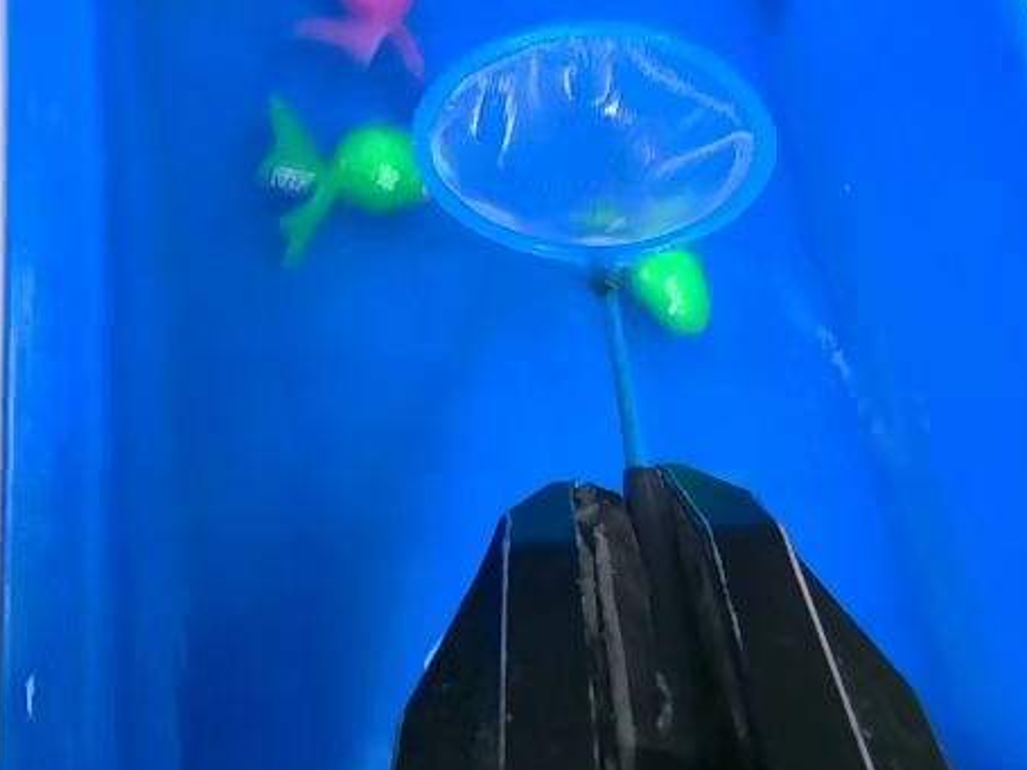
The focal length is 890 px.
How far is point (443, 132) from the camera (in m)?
0.178
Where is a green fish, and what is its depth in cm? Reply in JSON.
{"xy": [371, 172], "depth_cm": 18.1}
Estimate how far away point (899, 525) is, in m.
0.210
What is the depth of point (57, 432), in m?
0.099
